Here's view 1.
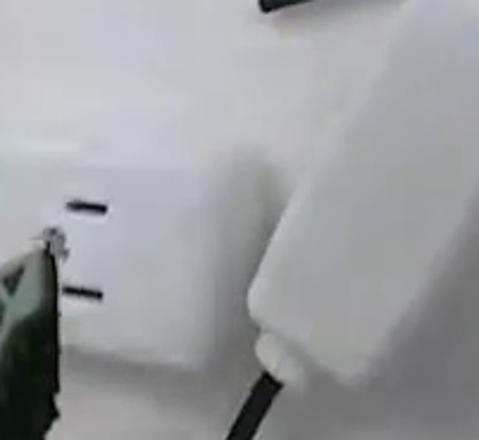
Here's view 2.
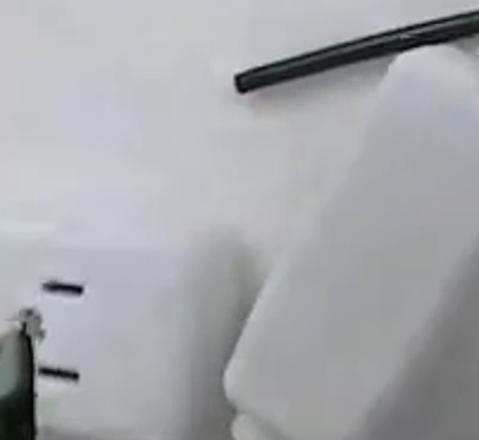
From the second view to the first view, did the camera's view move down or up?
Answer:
Down.
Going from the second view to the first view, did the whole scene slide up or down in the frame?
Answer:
Up.
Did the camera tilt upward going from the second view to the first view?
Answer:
No.
